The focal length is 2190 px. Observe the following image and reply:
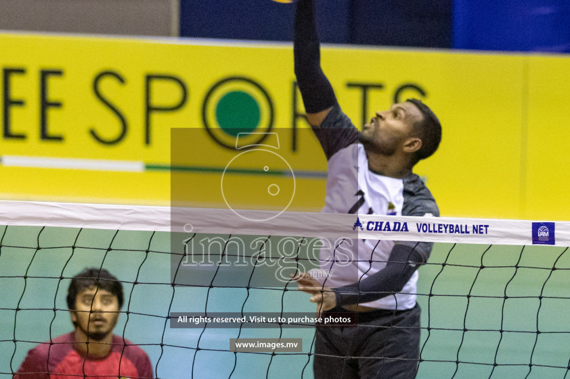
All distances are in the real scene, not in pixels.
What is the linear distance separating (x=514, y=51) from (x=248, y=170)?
9.22 ft

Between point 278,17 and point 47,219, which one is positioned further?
point 278,17

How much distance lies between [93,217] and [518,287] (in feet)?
33.9

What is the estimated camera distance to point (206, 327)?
623 inches

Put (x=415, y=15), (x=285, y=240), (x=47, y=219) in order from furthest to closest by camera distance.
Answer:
1. (x=415, y=15)
2. (x=285, y=240)
3. (x=47, y=219)

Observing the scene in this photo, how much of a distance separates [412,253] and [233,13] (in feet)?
61.7

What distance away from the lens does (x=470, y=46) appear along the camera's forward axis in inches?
847

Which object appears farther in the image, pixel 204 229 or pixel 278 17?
pixel 278 17

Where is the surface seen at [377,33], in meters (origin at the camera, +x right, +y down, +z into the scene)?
(1.12, -1.89, 26.55)

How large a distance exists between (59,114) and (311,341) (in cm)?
662

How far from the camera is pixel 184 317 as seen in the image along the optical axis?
52.5 feet

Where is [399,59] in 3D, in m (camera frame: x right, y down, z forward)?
(1.08, -1.22, 20.65)

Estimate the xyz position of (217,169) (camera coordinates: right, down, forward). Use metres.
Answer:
(-0.66, -0.20, 21.29)

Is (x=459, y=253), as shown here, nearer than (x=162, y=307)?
No

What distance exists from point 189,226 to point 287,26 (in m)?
19.0

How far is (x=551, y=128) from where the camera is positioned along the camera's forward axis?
809 inches

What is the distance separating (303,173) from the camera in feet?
69.1

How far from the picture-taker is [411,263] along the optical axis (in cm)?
793

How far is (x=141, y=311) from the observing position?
1644 centimetres

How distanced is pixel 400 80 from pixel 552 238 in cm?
1339

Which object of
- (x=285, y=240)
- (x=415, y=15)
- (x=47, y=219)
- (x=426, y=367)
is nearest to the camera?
(x=47, y=219)

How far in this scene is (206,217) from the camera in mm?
7837

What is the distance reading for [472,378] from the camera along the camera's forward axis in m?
14.0
